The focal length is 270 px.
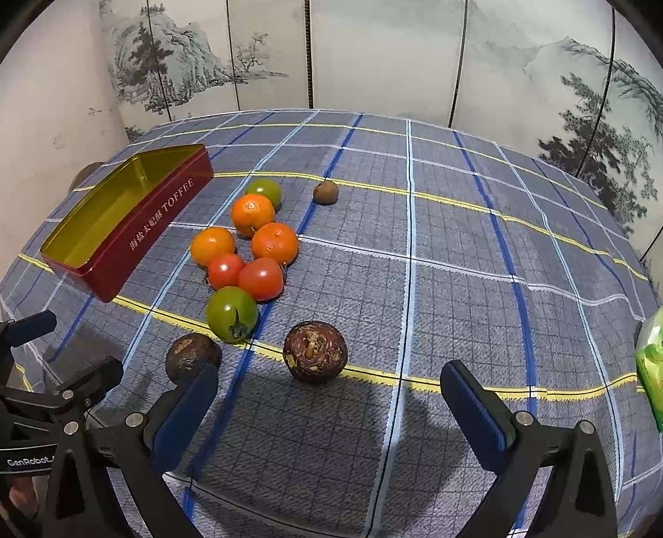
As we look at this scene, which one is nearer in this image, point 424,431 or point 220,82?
point 424,431

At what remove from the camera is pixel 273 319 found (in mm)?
187

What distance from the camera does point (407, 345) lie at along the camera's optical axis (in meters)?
0.173

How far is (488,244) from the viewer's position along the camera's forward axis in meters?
0.242

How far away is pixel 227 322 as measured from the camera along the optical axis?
0.154m

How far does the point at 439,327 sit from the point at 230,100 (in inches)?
53.97

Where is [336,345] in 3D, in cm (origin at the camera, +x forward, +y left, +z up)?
(15.4, -0.3, -4.5)

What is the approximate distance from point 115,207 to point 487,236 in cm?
51.6

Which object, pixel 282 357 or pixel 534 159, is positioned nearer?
pixel 282 357

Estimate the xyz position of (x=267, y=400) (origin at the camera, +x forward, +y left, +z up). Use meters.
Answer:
(0.148, 0.040, -0.082)

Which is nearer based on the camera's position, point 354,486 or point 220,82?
point 354,486

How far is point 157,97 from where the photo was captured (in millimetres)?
1051

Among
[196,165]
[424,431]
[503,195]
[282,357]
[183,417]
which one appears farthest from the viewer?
[503,195]

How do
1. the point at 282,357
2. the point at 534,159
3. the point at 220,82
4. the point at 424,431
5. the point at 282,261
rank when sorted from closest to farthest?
the point at 424,431, the point at 282,357, the point at 282,261, the point at 534,159, the point at 220,82

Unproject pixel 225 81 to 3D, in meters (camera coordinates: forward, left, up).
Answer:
(0.972, 0.504, 0.924)

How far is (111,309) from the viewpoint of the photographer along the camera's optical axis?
189 mm

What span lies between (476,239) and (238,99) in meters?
1.272

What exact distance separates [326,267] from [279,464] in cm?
15.3

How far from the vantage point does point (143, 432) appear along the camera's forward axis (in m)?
0.052

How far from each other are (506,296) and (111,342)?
353mm

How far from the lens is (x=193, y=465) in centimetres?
11.3

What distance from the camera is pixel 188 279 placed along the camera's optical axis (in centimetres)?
21.2

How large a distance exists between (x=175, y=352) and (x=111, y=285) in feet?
0.423
